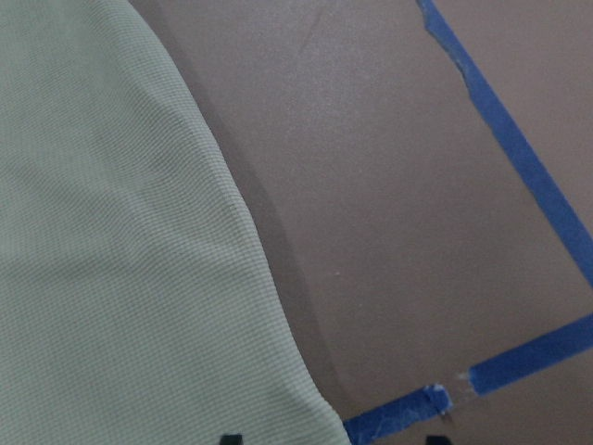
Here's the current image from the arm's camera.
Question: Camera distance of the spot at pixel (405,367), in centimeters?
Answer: 15.8 centimeters from the camera.

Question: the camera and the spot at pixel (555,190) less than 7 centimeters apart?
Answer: No.

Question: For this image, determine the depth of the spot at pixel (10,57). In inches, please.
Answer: I'd say 9.2 inches.

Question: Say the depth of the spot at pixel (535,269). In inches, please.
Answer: 6.3 inches.

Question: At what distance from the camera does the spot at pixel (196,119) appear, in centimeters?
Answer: 20.0 centimeters.

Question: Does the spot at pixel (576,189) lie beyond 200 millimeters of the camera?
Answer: No.

